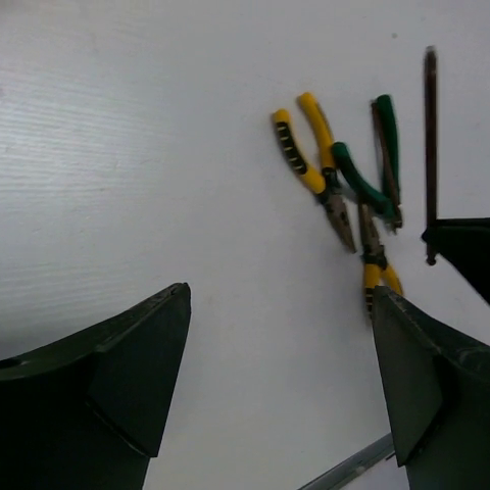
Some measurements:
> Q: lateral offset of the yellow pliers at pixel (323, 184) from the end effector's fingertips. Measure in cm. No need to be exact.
Probably 3 cm to the right.
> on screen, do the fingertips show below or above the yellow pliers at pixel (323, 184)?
The fingertips appear below the yellow pliers at pixel (323, 184) in the 2D image.
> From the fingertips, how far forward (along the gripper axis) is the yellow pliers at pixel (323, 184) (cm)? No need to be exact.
Around 20 cm forward.
